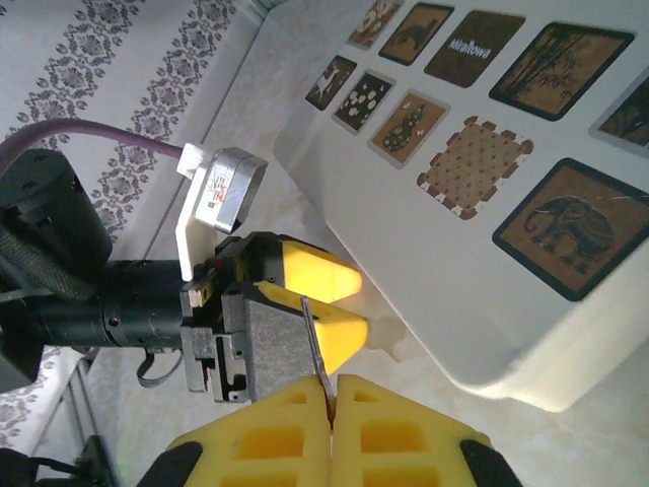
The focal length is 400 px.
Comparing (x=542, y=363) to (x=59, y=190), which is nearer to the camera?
(x=542, y=363)

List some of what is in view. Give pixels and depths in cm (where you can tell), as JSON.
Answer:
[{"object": "key", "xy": [315, 347]}, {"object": "box", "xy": [456, 193], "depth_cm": 16.8}]

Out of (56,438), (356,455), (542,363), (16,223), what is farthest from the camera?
(56,438)

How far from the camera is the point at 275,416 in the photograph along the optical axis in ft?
0.24

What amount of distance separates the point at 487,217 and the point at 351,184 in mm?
86

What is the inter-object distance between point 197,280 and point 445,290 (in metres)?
0.14

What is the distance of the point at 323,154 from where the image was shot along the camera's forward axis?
25.2 cm

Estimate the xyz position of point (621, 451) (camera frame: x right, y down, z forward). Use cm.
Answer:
(12.4, 8.5, 16.5)

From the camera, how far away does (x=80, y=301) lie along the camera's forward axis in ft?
0.76

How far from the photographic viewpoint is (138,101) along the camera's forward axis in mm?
681

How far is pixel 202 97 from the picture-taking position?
0.74m

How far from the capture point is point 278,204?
433mm

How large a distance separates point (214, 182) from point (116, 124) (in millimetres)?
571

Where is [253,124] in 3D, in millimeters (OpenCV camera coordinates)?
(-102, -176, 567)

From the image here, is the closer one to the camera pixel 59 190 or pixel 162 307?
pixel 59 190

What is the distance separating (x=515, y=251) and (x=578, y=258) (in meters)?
0.02

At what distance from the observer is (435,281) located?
0.524 ft

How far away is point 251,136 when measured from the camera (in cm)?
55.4
